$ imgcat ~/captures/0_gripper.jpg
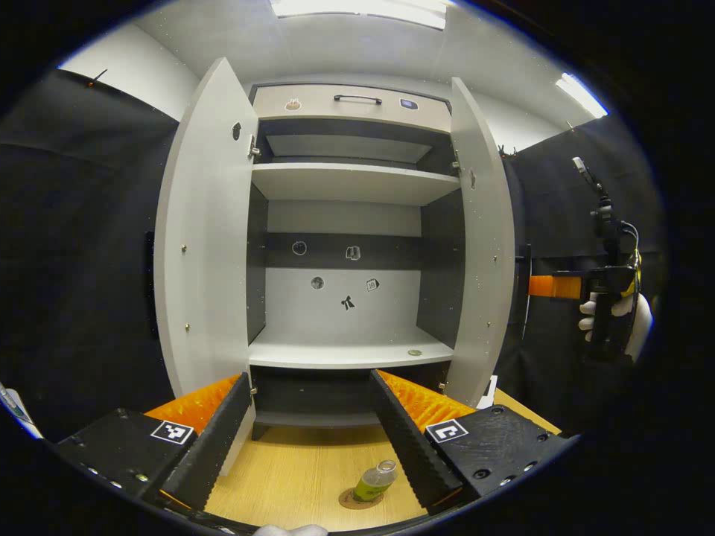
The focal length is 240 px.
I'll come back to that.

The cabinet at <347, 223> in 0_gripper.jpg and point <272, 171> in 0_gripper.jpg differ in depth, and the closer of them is point <272, 171> in 0_gripper.jpg.
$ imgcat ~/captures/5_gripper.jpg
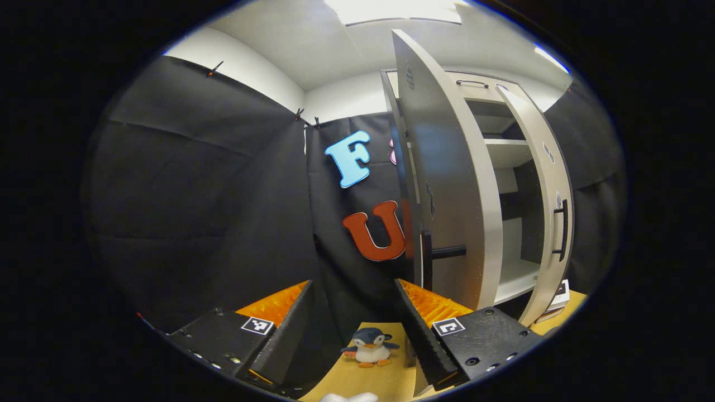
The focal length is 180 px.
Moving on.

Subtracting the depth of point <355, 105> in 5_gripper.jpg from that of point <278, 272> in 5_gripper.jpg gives -65.8 cm.
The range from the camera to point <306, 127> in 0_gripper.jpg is 48.8 cm.
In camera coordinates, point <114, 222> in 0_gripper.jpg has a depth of 50.5 cm.
